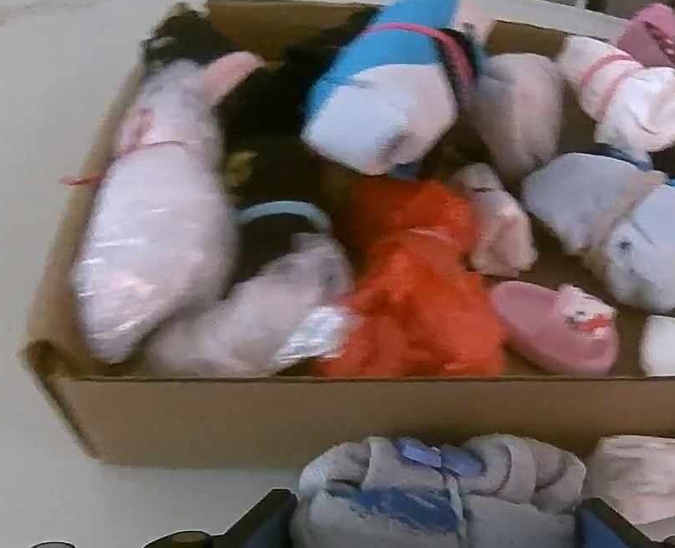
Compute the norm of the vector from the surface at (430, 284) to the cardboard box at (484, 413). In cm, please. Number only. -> 4.0
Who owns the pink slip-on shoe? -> The photo can't show who owns it.
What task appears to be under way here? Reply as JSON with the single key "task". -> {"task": "moving small bundled items into or out of a cardboard box"}
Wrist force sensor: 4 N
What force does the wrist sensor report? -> The wrist sensor reports 4 N.
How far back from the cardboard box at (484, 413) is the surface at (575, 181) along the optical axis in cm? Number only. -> 6.0
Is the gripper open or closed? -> It looks at least partly open, with its dark fingers spread apart.
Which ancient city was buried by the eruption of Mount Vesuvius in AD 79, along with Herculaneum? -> Pompeii
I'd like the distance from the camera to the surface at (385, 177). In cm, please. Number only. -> 20.5
